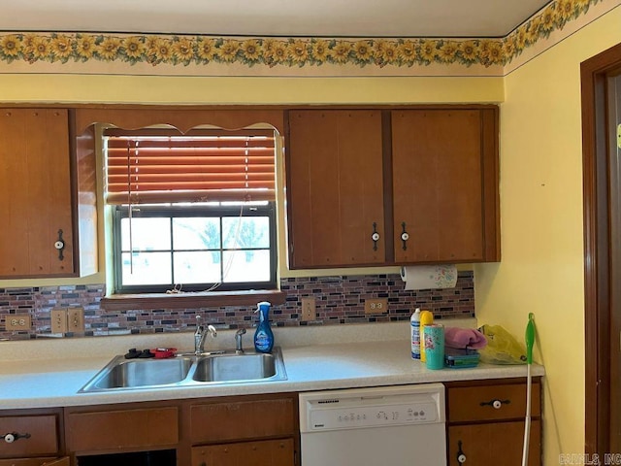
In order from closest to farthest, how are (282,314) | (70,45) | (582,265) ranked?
(582,265) < (70,45) < (282,314)

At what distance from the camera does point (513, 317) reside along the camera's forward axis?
7.30 feet

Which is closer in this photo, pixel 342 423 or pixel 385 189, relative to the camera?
pixel 342 423

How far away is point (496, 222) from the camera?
232 cm

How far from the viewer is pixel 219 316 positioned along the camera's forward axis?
2457 millimetres

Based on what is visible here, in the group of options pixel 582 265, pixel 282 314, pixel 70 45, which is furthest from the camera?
pixel 282 314

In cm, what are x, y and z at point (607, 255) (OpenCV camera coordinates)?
(103, 8, 166)

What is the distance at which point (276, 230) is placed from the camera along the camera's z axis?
257 cm

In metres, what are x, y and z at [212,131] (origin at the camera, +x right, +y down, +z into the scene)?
(-0.50, -0.52, 2.45)

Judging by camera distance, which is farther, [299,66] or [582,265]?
[299,66]

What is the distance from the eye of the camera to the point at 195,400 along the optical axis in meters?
1.87

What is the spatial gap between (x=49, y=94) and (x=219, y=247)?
3.45 feet

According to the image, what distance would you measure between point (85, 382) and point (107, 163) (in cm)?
107

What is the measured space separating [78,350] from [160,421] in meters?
0.77

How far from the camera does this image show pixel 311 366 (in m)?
2.11

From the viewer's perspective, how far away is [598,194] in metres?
1.65

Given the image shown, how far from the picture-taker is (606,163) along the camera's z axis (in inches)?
65.1

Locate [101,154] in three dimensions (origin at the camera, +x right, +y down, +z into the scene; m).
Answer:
(-1.05, -0.39, 2.40)

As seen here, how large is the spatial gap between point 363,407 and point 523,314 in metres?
0.85

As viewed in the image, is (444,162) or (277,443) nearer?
(277,443)

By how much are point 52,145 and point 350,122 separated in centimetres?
135

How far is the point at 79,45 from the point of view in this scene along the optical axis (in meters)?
2.09

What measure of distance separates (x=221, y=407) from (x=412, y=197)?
1.27 m
